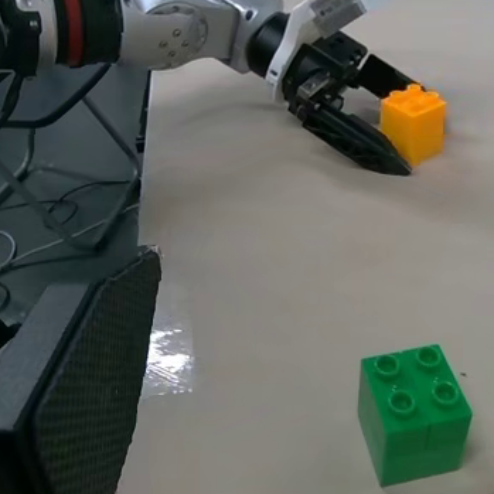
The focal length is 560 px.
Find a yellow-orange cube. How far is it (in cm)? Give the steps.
Pixel: (412, 121)
Edges: (414, 85), (414, 164)
Size in pixels = 164 − 85 = 79 px
Actual size ≈ 5.2 cm
Distance from the camera = focal length × actual size ÷ size in pixels = 560 × 5.2 ÷ 79 = 36.9 cm
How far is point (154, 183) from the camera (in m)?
0.362
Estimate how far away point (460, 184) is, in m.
0.353
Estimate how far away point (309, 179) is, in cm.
36.2
